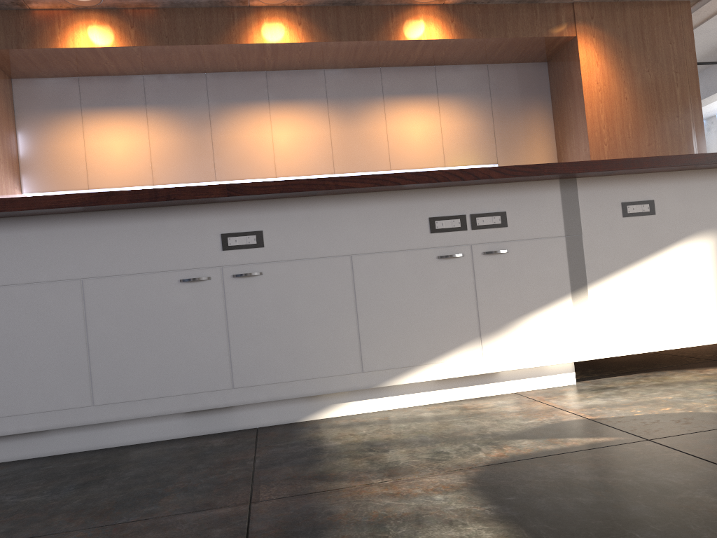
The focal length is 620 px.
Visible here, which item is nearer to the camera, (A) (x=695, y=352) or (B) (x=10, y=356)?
(B) (x=10, y=356)

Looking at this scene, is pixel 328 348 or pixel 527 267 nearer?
pixel 328 348

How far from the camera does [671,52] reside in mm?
5229

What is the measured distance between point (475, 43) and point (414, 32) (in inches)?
21.1

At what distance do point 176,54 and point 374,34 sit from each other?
4.95 feet

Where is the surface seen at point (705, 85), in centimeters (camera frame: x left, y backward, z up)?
(-584, -1130, 358)

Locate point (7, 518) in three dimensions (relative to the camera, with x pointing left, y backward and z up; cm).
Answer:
(98, -162, -62)

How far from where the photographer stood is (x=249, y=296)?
2.46 meters

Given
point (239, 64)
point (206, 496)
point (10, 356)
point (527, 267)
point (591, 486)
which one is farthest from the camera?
point (239, 64)

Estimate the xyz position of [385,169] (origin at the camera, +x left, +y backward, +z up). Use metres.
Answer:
(0.00, -5.31, 0.96)

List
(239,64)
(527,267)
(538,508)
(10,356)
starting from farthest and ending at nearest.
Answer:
(239,64) > (527,267) > (10,356) > (538,508)

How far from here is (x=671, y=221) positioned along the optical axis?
2819 millimetres

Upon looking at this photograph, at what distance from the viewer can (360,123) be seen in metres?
5.29

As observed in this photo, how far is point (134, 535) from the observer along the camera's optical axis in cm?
139

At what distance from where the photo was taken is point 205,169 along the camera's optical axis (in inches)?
198

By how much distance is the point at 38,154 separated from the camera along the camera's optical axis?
15.8 feet

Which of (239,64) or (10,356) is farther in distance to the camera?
(239,64)

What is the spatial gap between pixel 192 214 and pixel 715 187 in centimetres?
233

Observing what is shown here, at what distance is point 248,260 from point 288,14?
2.93 meters

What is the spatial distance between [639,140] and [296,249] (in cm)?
376

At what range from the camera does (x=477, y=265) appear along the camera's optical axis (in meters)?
2.64

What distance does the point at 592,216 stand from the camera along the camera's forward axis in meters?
2.75

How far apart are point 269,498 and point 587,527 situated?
78cm
